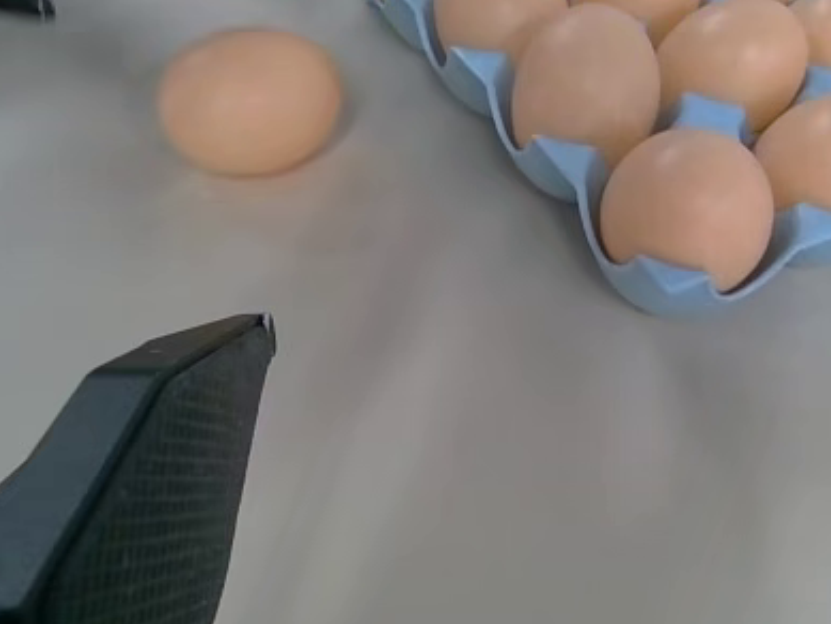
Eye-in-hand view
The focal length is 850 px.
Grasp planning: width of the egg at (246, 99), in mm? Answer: 51mm.
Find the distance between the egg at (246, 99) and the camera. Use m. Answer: 0.233m.
